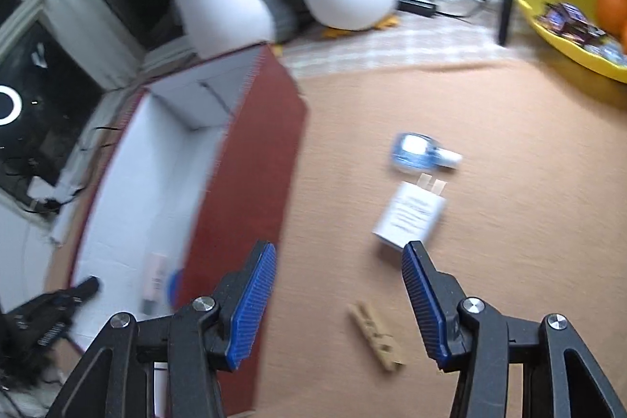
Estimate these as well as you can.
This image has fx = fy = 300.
depth at the white charger seen at 411,215	210 mm
distance between the red box seen at 250,183 and the small blue bottle seen at 421,152	141 mm
farther one between the wooden clothespin seen at 376,336 and the small blue bottle seen at 421,152	the small blue bottle
the white charger seen at 411,215 measured width	39 mm
the red box seen at 250,183 distance from lens	217 mm
distance the white charger seen at 411,215 to the wooden clothespin seen at 376,336	92 mm
